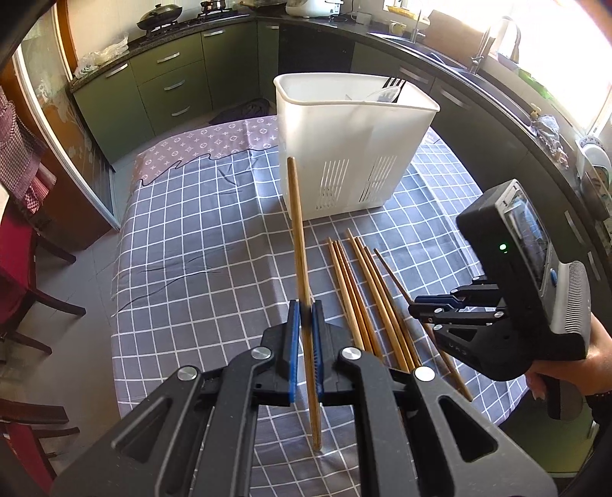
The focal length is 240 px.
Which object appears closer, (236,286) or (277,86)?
(277,86)

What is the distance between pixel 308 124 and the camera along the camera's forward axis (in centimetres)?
15.3

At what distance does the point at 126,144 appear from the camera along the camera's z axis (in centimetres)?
116.7

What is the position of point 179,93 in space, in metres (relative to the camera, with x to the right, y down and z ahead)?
(-0.833, -1.053, 1.159)

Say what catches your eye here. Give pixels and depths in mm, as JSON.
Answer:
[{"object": "caddy", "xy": [344, 145], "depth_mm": 181}, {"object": "black fork", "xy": [399, 93], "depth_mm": 194}]

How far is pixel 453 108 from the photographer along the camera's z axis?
0.58 m

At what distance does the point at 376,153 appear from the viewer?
197mm

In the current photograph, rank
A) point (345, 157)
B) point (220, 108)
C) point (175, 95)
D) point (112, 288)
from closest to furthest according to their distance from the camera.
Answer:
point (345, 157) < point (112, 288) < point (175, 95) < point (220, 108)

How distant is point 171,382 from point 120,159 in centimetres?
186.0

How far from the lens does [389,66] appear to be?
669mm

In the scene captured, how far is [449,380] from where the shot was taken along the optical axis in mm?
197

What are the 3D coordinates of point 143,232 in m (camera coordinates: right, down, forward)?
(-0.213, -0.024, 0.260)

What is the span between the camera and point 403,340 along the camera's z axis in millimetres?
217

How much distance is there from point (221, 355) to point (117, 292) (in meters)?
0.16

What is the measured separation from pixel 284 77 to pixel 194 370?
0.694ft

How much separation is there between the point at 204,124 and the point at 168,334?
69.38 inches

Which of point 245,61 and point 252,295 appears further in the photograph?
point 245,61

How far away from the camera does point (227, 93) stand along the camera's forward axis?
4.586ft
